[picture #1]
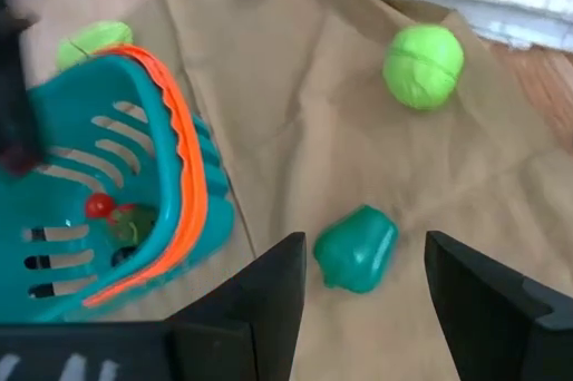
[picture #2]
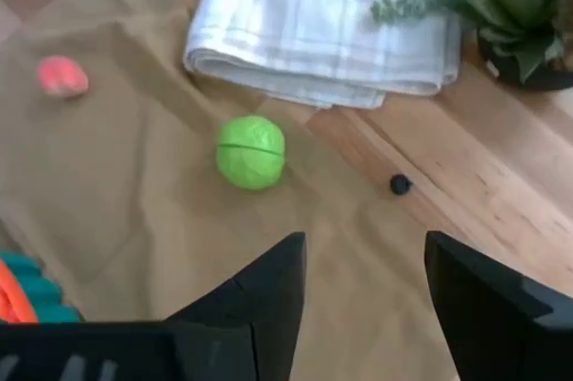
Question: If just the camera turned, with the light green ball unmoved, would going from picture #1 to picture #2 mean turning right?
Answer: Yes.

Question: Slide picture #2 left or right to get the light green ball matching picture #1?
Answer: Right.

